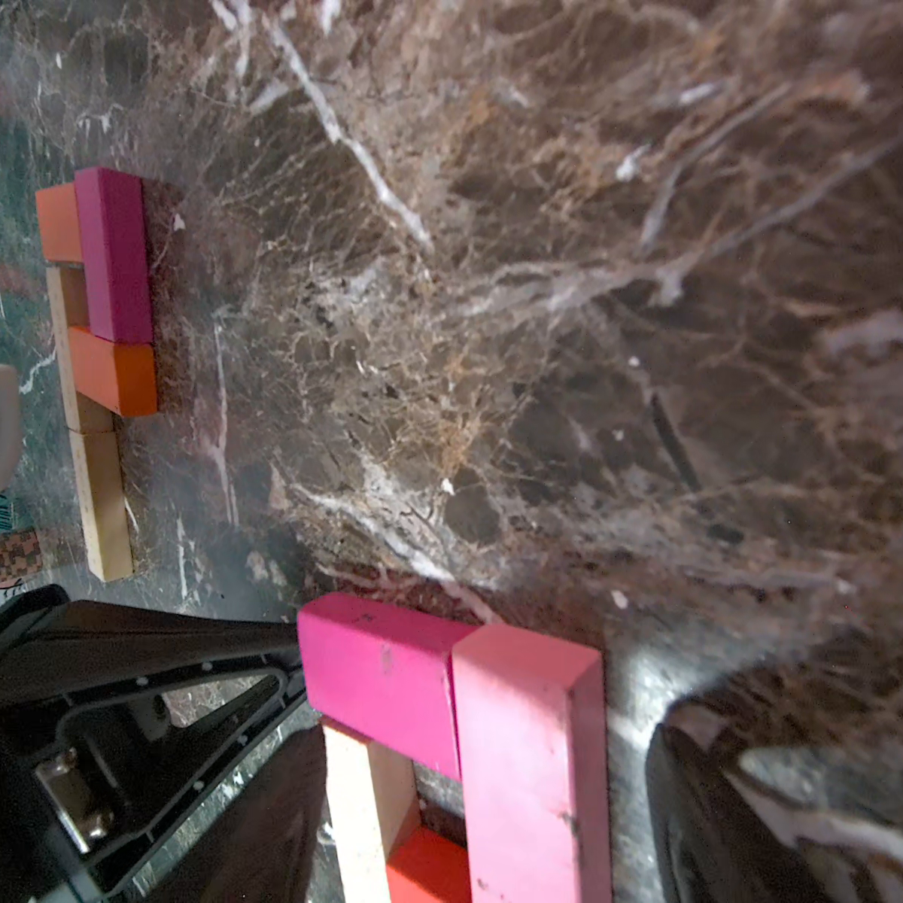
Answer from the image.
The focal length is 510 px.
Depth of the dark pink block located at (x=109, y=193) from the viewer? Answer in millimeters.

193

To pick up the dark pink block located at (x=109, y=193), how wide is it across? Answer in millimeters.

26

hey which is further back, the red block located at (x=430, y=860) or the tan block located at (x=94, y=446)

tan block

